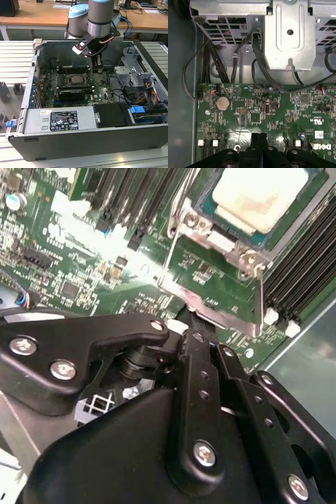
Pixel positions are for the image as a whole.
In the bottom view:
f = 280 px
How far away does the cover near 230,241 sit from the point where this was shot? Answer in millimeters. ~173 mm
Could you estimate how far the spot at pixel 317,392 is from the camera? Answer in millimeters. ~244 mm
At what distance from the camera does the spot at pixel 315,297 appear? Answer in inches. ~7.7 in
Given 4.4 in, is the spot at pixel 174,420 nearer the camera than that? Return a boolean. true
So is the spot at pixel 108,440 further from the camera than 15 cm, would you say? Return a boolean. false
